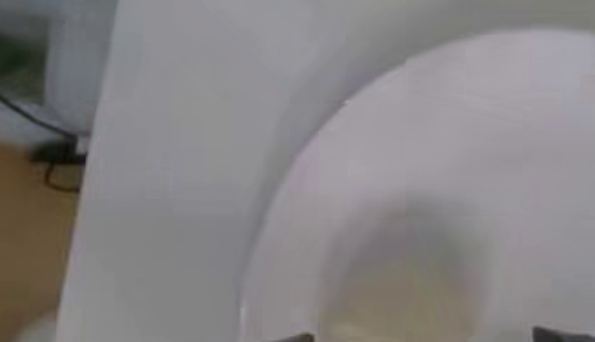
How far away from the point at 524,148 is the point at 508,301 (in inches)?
3.35

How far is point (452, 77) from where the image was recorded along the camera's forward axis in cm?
31.4

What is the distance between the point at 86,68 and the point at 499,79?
71.4cm

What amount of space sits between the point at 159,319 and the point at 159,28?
0.528ft

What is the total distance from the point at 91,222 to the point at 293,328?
0.125 metres

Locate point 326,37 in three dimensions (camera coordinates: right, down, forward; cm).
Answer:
(1.8, -7.5, 34.9)

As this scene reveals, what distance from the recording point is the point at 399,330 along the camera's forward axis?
31.7cm

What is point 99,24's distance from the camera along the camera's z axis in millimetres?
905

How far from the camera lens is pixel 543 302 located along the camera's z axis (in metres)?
0.310

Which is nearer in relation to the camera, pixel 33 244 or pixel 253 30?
pixel 253 30

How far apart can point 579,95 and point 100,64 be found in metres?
0.729

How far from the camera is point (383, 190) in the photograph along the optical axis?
321mm

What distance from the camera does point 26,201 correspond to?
1108 mm

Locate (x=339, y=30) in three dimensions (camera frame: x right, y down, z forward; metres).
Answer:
(0.025, -0.080, 0.348)

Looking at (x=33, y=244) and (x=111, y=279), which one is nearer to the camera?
(x=111, y=279)

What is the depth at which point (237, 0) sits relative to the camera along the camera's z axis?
358mm

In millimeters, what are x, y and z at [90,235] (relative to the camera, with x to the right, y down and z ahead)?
(-110, 36, 348)

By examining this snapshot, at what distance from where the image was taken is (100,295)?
34.3cm

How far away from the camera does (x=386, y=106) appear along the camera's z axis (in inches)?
12.42

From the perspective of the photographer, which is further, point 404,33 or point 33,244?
point 33,244

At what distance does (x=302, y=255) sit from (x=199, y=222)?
6.3 cm
